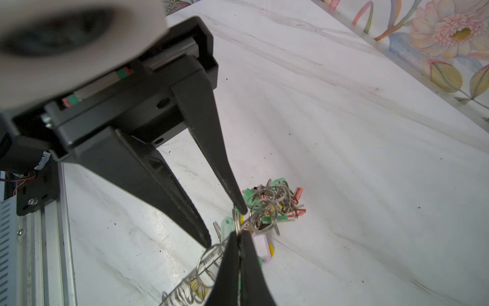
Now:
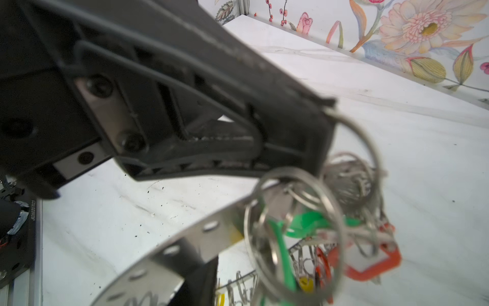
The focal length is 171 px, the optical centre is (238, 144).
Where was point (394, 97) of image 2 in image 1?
[401, 101]
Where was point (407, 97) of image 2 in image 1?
[415, 103]
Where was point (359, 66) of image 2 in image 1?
[378, 59]
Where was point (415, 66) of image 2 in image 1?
[435, 70]
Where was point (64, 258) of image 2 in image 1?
[84, 197]
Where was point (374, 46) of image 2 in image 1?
[400, 39]
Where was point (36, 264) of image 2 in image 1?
[61, 198]
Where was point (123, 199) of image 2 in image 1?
hidden
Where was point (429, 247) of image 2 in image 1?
[384, 239]
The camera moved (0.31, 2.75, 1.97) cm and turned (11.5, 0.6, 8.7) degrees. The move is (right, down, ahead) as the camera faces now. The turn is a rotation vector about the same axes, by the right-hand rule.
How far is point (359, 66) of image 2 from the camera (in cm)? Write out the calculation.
In image 1: (378, 59)
Lens distortion: small, but non-square pixels can throw off triangulation
Depth ≈ 38.7 cm
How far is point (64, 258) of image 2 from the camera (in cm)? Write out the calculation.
In image 1: (84, 197)
Lens distortion: small, but non-square pixels can throw off triangulation
Depth ≈ 26.6 cm
